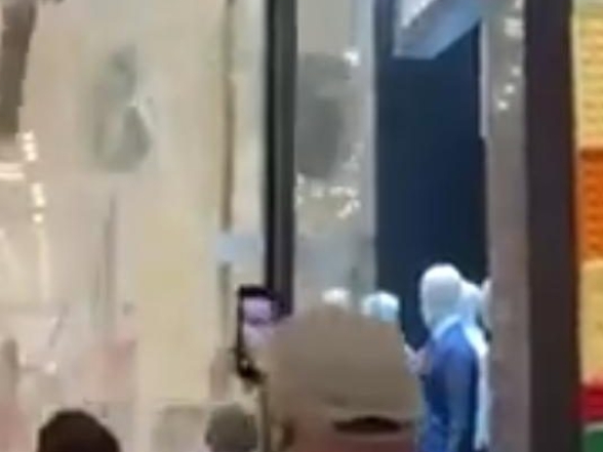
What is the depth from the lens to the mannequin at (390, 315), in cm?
565.6
